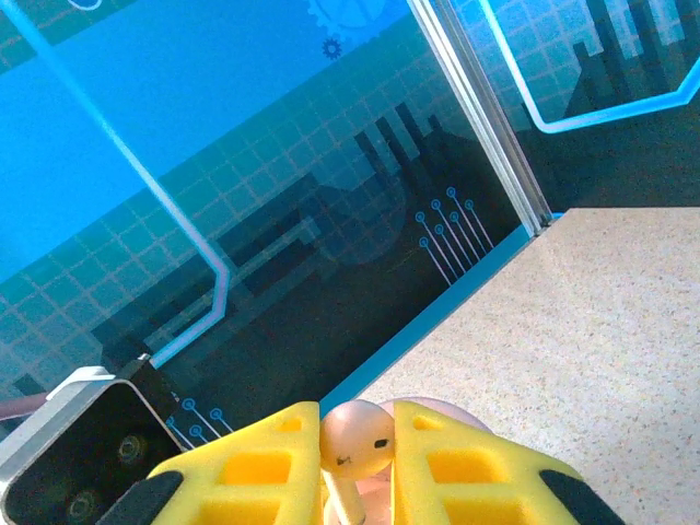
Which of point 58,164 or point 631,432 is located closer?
point 631,432

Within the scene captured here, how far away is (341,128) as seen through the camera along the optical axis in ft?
2.186

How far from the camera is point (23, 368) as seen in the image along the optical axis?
54.9 cm

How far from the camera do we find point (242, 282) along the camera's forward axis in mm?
637

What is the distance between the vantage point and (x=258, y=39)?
0.609 meters

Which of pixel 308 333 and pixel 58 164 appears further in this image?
pixel 308 333

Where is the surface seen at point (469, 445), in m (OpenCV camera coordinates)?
(0.020, 0.030, 0.071)

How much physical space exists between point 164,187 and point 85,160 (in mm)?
99

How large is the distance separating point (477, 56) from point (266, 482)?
0.759m

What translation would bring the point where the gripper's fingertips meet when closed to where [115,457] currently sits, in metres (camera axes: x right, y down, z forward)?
(-0.069, 0.020, 0.028)

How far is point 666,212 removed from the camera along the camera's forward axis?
1.885 feet

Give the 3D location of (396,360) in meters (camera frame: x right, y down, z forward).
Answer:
(0.071, 0.148, 0.677)

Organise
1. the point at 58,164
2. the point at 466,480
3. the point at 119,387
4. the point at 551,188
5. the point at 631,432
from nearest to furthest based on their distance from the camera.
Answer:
the point at 466,480 → the point at 119,387 → the point at 631,432 → the point at 58,164 → the point at 551,188

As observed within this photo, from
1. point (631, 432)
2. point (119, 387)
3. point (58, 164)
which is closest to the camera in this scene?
point (119, 387)

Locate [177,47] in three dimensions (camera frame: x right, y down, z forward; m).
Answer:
(-0.235, -0.297, 0.573)

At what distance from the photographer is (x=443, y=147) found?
733mm

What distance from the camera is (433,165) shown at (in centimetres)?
73.0

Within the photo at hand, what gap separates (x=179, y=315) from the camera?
0.611 m

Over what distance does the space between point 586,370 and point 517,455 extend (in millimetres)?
435

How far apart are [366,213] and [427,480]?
646 millimetres

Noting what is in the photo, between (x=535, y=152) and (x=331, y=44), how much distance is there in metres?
0.380

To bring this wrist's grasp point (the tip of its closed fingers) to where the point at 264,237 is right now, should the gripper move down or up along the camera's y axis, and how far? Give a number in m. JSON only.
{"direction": "up", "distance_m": 0.078}

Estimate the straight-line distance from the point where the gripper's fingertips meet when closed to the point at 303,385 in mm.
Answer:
620

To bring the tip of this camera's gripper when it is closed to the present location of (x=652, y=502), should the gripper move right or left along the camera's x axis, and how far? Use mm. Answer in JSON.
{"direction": "right", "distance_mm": 217}

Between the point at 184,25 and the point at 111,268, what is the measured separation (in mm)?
343

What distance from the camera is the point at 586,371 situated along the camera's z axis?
435mm
